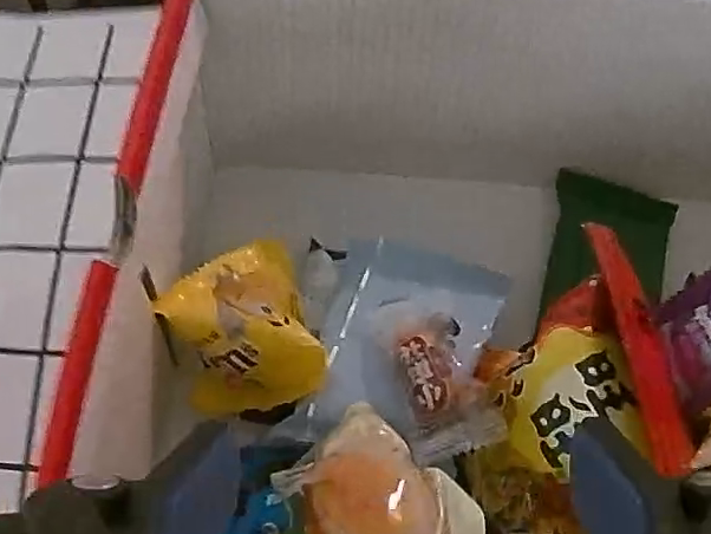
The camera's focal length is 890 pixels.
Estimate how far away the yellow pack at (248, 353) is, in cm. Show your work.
Actual size ≈ 5.4 cm
Edges: (210, 259), (272, 412)
Size in pixels = √((272 − 210)² + (412 − 259)²) = 165 px
Distance from the camera = focal length × actual size / size in pixels = 890 × 5.4 / 165 = 29.1 cm
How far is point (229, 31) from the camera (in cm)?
30.7
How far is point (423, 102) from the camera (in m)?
0.336
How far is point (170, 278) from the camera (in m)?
0.292
